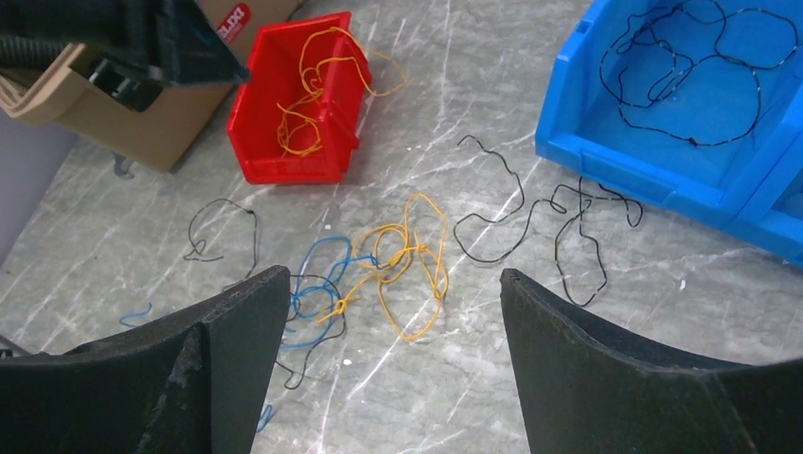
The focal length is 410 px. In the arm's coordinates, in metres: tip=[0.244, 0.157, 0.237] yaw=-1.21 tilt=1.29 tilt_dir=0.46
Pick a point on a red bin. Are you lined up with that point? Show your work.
Red bin: at (272, 165)
Going straight down, the gripper lands at: (491, 346)
Offset right in the picture ~ -0.213 m
Offset up in the picture ~ 0.189 m
Picture right, in the arm's axes = (cos(yaw), sin(yaw)) = (cos(-1.21), sin(-1.21)) = (0.353, -0.936)
Picture up, in the arm's axes = (-sin(yaw), cos(yaw)) = (0.936, 0.353)
Move = offset right * picture right + offset up * picture up = -0.213 * (0.353, -0.936) + 0.189 * (0.936, 0.353) = (0.102, 0.266) m
New position = tip + move = (0.244, 0.157) + (0.102, 0.266) = (0.346, 0.423) m
Length of the move = sqrt(0.102**2 + 0.266**2) = 0.285 m
Lined up (within 0.02 m)? 0.285 >= 0.02, so no
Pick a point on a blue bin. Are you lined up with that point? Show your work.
Blue bin: at (651, 167)
Going straight down, the gripper lands at: (491, 346)
Offset right in the picture ~ 0.137 m
Offset up in the picture ~ 0.118 m
Picture right, in the arm's axes = (cos(yaw), sin(yaw)) = (cos(-1.21), sin(-1.21)) = (0.353, -0.936)
Picture up, in the arm's axes = (-sin(yaw), cos(yaw)) = (0.936, 0.353)
Move = offset right * picture right + offset up * picture up = 0.137 * (0.353, -0.936) + 0.118 * (0.936, 0.353) = (0.159, -0.087) m
New position = tip + move = (0.244, 0.157) + (0.159, -0.087) = (0.403, 0.070) m
Length of the move = sqrt(0.159**2 + (-0.087)**2) = 0.181 m
Lined up (within 0.02 m)? 0.181 >= 0.02, so no
